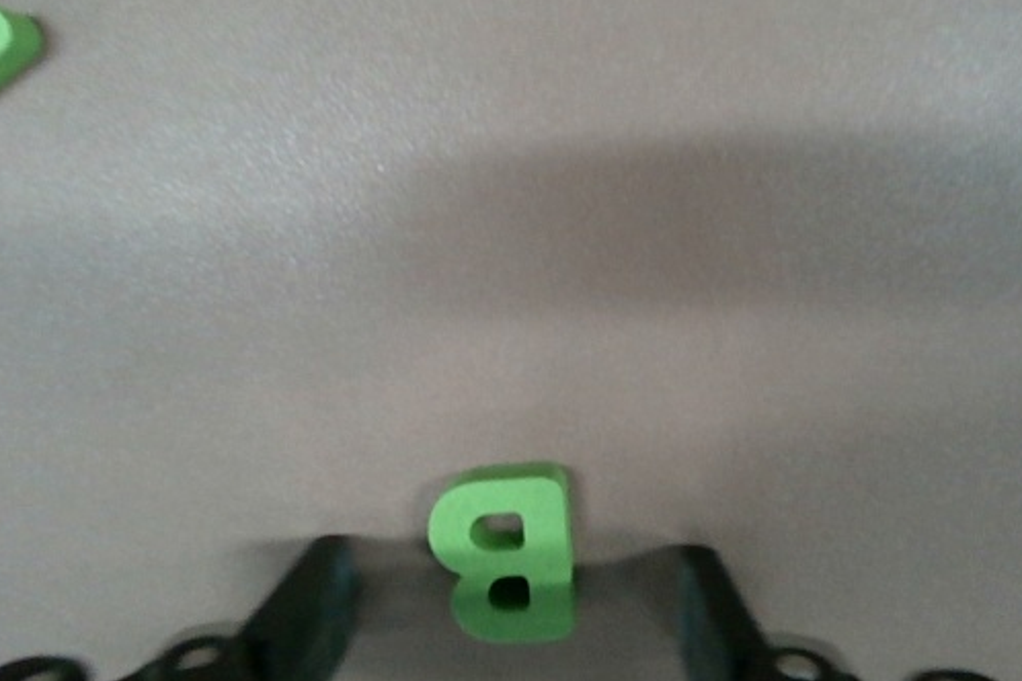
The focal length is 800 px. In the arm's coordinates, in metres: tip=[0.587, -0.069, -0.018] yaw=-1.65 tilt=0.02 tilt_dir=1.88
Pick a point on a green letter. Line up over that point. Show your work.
Green letter: at (514, 595)
Where the gripper would land: (514, 596)
Gap right in the image ~ 0.001 m
Gap up in the image ~ 0.008 m
Image right, in the arm's axes = (cos(yaw), sin(yaw)) = (cos(-1.65), sin(-1.65)) = (-0.079, -0.997)
Image up, in the arm's axes = (-sin(yaw), cos(yaw)) = (0.997, -0.079)
Move = gap right * image right + gap up * image up = 0.001 * (-0.079, -0.997) + 0.008 * (0.997, -0.079) = (0.008, -0.002) m
New position = tip + move = (0.587, -0.069) + (0.008, -0.002) = (0.595, -0.071) m
Length of the move = sqrt(0.008**2 + (-0.002)**2) = 0.008 m
Lined up to begin with (within 0.02 m)? 0.008 < 0.02, so yes
